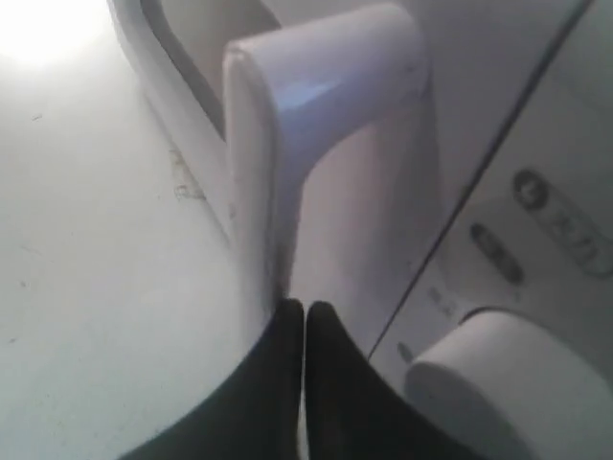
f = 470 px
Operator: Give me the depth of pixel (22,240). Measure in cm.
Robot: 30.4 centimeters.
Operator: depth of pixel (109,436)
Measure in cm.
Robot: 24.7 centimeters.
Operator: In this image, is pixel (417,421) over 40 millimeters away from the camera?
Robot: Yes.
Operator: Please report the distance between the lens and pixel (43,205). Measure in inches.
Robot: 12.6 inches.
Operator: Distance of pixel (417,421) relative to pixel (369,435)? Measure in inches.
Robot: 0.4 inches.
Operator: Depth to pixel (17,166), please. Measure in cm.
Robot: 33.5 centimeters.
